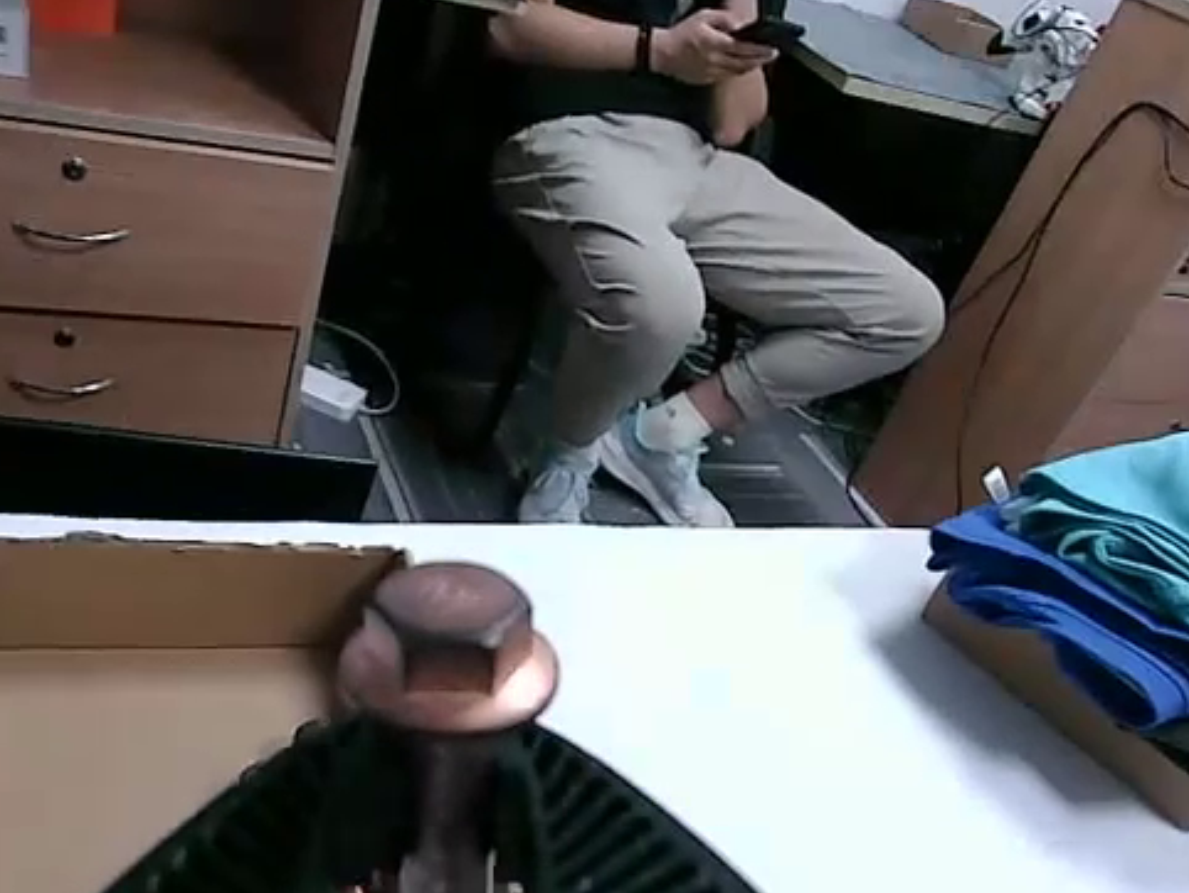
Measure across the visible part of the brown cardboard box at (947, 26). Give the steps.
Physical size: about 19.2 cm
Edges: (902, 11), (989, 40)
Size in the image = sqrt((989 - 902)^2 + (40 - 11)^2) = 92 px
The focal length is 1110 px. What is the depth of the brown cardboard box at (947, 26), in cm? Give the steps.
Distance from the camera = focal length * physical size / size in the image = 1110 * 19.2 / 92 = 231.7 cm
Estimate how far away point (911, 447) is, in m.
2.069
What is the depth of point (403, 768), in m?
0.114
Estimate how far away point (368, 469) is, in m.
1.166
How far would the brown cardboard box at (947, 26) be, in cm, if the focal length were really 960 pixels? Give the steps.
Distance from the camera = focal length * physical size / size in the image = 960 * 19.2 / 92 = 200.3 cm
